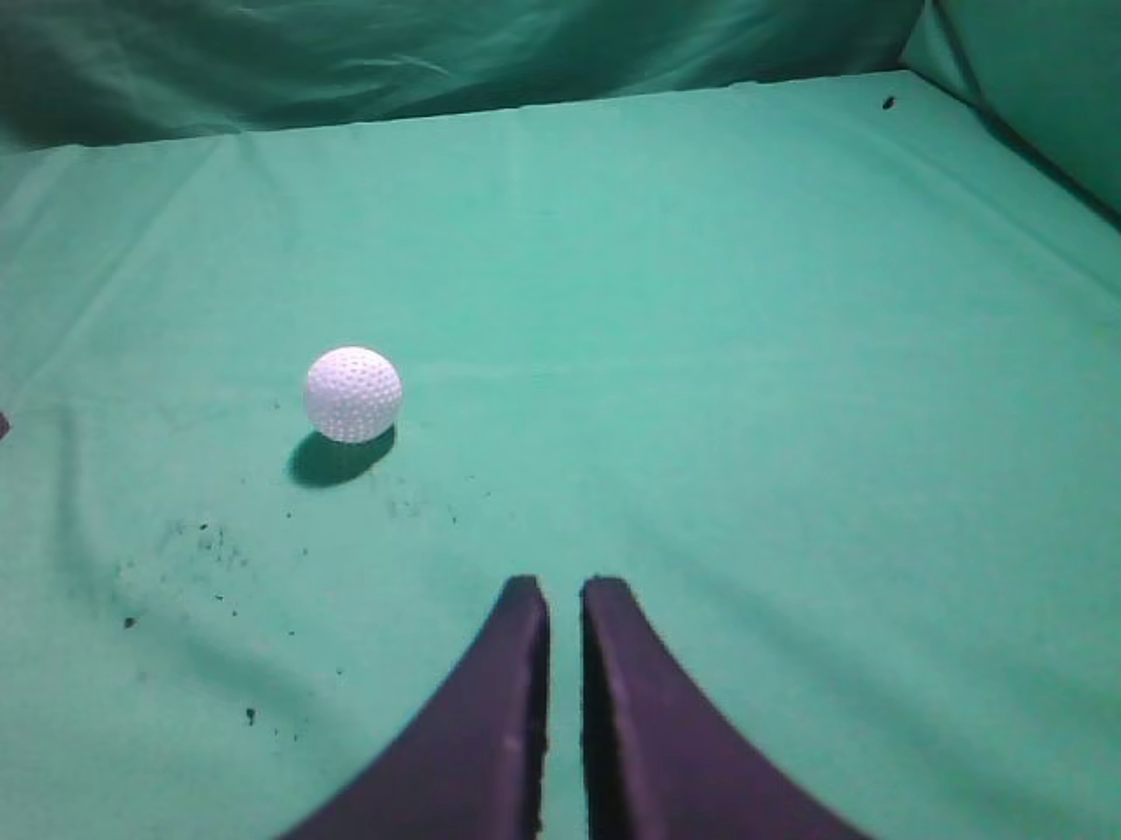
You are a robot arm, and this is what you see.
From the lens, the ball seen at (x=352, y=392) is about 13 inches away.
